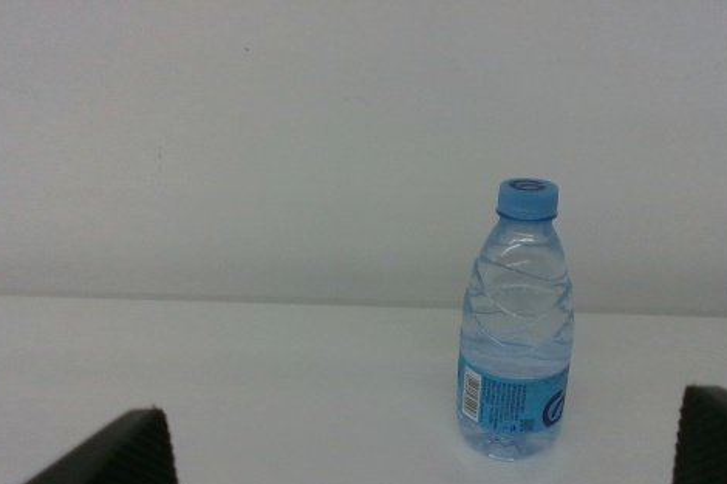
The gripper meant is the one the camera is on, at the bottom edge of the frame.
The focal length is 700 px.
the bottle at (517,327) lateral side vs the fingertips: right
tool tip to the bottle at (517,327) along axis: 24 centimetres
